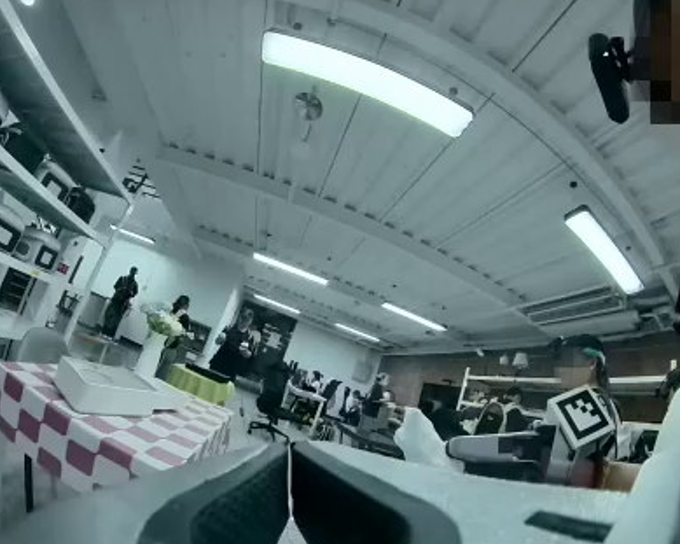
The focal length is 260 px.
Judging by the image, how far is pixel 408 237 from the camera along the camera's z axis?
3184 millimetres

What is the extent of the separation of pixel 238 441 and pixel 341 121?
3.486 meters

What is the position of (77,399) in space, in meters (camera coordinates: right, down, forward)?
(-0.618, 0.291, 0.390)

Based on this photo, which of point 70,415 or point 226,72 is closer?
point 70,415

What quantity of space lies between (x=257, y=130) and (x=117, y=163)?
1.478m

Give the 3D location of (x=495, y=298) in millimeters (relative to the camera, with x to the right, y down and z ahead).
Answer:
(2088, 298, 3416)

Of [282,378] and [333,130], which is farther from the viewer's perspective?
[282,378]

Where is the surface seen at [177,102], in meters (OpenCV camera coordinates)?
(-1.456, -1.706, 2.070)

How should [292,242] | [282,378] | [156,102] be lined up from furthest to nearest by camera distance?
[292,242] > [282,378] > [156,102]

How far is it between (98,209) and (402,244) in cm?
312.6

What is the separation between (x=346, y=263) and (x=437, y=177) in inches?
89.11

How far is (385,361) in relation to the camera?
5.751m

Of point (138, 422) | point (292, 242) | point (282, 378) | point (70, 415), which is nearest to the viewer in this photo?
point (70, 415)

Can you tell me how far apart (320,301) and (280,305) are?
0.799 meters

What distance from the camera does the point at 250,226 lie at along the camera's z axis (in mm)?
4080

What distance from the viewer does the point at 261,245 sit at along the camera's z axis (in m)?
4.623

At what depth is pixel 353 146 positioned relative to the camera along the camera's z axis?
225.6cm

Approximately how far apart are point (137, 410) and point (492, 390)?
4.753 metres

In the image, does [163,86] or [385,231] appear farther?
[385,231]

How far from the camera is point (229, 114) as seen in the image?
217.0cm

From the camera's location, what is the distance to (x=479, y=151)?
1.935 meters

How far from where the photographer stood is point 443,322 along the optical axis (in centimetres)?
503.8

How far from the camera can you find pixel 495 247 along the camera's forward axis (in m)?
2.863
